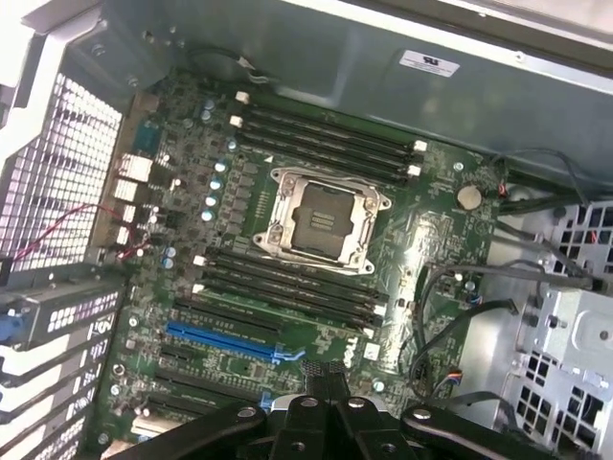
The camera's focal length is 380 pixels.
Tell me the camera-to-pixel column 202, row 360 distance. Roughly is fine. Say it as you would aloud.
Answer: three hundred thirteen millimetres
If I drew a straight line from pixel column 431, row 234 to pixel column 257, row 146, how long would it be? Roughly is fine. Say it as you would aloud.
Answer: one hundred sixty-four millimetres
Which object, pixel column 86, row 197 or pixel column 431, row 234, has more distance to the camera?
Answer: pixel column 431, row 234
